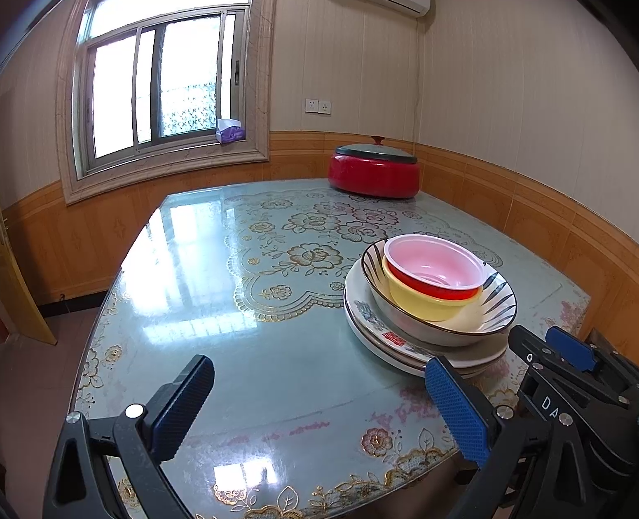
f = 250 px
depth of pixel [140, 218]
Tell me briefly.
Pixel [140, 218] sits 128.5 centimetres from the camera.
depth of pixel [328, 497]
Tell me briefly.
Pixel [328, 497] sits 12.1 centimetres from the camera.
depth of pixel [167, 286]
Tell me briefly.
Pixel [167, 286] sits 33.0 centimetres from the camera.
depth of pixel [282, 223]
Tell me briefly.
Pixel [282, 223] sits 55.3 centimetres from the camera.
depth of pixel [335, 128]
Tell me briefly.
Pixel [335, 128] sits 150.6 centimetres from the camera.
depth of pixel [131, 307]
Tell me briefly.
Pixel [131, 307] sits 28.2 centimetres from the camera.
